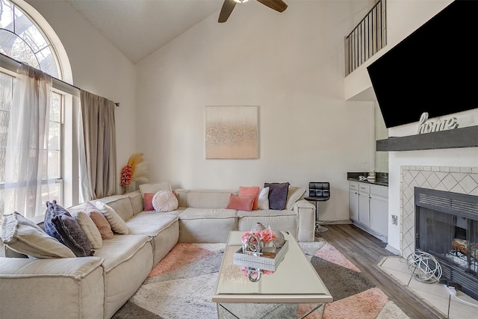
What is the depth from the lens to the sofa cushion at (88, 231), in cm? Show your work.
Edge pixels: (76, 210), (100, 248)
True size across the line of sight ≈ 39.0 cm
Apparent size = √((100 − 76)² + (248 − 210)²) = 45 px
Focal length ≈ 240 px
Depth = focal length × true size / apparent size = 240 × 39.0 / 45 = 208.0 cm
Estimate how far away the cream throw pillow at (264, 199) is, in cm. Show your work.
Edge pixels: (264, 187), (264, 210)
True size across the line of sight ≈ 36.6 cm
Apparent size = 210 − 187 = 23 px
Depth = focal length × true size / apparent size = 240 × 36.6 / 23 = 381.9 cm
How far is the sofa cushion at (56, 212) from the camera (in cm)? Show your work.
Edge pixels: (55, 200), (55, 238)
True size across the line of sight ≈ 31.1 cm
Apparent size = 238 − 200 = 38 px
Depth = focal length × true size / apparent size = 240 × 31.1 / 38 = 196.4 cm
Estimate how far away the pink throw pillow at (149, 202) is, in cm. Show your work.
Edge pixels: (148, 193), (148, 211)
True size across the line of sight ≈ 28.3 cm
Apparent size = 211 − 193 = 18 px
Depth = focal length × true size / apparent size = 240 × 28.3 / 18 = 377.3 cm
